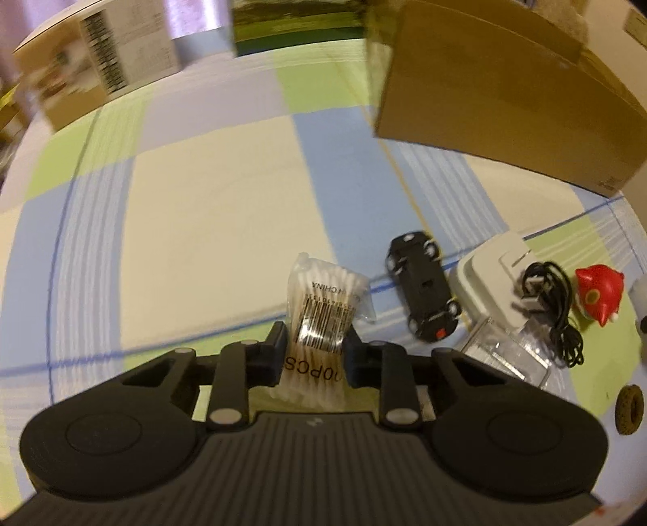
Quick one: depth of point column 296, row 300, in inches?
5.5 in
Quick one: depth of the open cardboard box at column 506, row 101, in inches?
6.9 in
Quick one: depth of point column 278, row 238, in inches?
7.6 in
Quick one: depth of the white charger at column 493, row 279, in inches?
6.2 in
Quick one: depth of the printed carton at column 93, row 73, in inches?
8.5 in
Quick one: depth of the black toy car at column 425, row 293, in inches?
6.4 in
